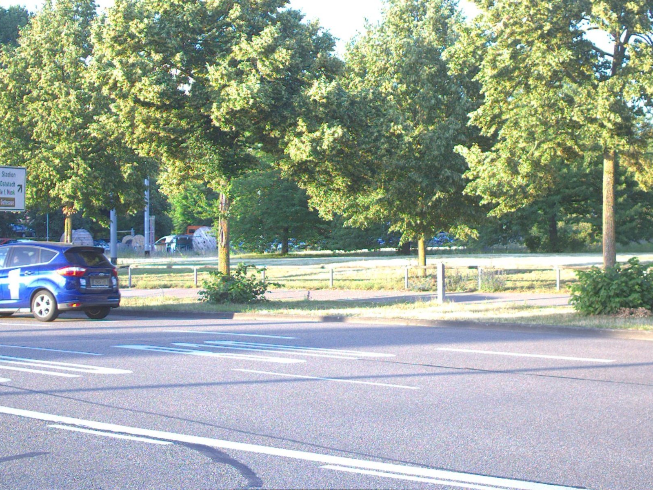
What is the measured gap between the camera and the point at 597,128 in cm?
2597

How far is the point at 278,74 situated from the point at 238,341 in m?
10.8

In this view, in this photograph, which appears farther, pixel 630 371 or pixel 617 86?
pixel 617 86

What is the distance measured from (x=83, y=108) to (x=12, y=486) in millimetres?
34865

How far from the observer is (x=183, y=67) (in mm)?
32862

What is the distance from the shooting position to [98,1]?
44758 millimetres

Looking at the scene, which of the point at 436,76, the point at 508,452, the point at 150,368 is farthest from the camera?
the point at 436,76

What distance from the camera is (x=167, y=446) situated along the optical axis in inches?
412

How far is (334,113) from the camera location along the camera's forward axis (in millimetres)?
31226

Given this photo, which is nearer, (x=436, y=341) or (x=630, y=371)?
(x=630, y=371)

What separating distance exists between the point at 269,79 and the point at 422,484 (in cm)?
2286

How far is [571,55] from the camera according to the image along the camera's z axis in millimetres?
24674

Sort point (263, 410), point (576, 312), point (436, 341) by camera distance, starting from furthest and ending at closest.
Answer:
1. point (576, 312)
2. point (436, 341)
3. point (263, 410)

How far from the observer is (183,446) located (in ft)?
34.4

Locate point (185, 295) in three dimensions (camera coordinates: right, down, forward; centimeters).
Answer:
(-381, 135, 3774)

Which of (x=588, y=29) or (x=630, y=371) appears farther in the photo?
(x=588, y=29)

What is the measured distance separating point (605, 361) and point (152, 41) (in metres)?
15.4

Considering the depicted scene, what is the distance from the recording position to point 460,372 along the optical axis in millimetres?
17061

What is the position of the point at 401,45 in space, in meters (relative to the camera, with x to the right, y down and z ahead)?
(2.08, -5.50, 38.79)

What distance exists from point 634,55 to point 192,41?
9.99 metres

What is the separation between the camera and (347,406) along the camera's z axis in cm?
1317

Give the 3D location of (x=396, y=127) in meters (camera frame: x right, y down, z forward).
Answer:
(1.62, -2.69, 32.20)

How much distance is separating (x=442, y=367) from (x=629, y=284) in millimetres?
9122
